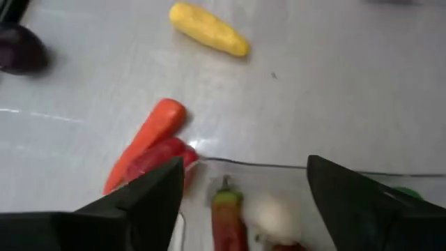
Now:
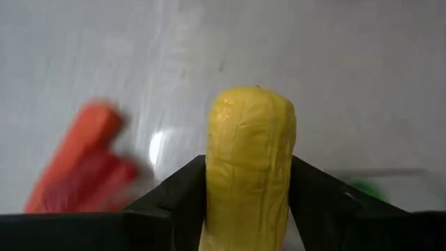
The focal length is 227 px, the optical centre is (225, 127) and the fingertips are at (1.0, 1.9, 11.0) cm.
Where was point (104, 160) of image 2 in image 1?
[174, 145]
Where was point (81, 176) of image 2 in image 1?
[154, 155]
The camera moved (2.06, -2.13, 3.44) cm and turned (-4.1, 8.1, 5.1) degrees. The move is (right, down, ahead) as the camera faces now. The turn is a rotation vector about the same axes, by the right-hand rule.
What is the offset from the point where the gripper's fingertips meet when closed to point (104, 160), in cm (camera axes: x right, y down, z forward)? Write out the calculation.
In image 1: (174, 145)
Lens distortion: small
Corrected for the turn = (174, 145) rotated by (4.1, -8.1, -5.1) degrees = (140, 135)
Disparity in x = 140 - 104 = 36 px
Pixels from centre = 140 - 225 = -85 px
Depth = (focal length × move right - pixels from centre × move ahead) / disparity = (227 × 2.06 - (-85) × 3.44) / 36 = (467.62 - (-292.4)) / 36 = 760.02 / 36 = 21.1 cm
Right of the camera = (x - centre x) × depth / focal length = (104 - 225) × 21.1 / 227 = -11.2 cm
Down from the camera = (y - centre y) × depth / focal length = (160 - 127) × 21.1 / 227 = 3.1 cm
Offset = (right, down, depth) - fingertips = (-11.2, 3.1, 21.1) - (1.0, 1.9, 11.0) = (-12.2, 1.2, 10.1) cm
Would the fingertips close on that exact spot? no
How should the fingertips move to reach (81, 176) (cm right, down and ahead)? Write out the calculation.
In image 1: (154, 155)
Lens distortion: small
Corrected for the turn = (154, 155) rotated by (4.1, -8.1, -5.1) degrees = (120, 148)
Disparity in x = 120 - 81 = 39 px
Pixels from centre = 120 - 225 = -105 px
Depth = (focal length × move right - pixels from centre × move ahead) / disparity = (227 × 2.06 - (-105) × 3.44) / 39 = (467.62 - (-361.2)) / 39 = 828.82 / 39 = 21.3 cm
Right of the camera ≈ -13.7 cm
Down from the camera ≈ 4.6 cm
Offset = (right, down, depth) - fingertips = (-13.7, 4.6, 21.3) - (1.0, 1.9, 11.0) = (-14.7, 2.7, 10.3) cm
Would the fingertips close on that exact spot? no
